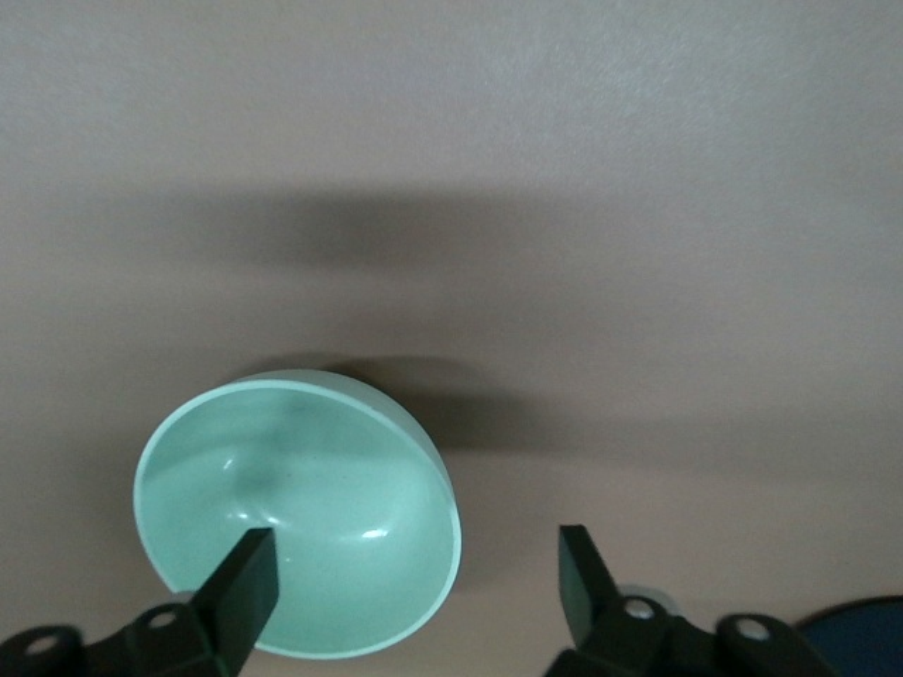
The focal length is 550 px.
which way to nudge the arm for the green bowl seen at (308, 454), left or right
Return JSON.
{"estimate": "left"}
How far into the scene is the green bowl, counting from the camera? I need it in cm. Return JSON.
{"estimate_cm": 26.3}
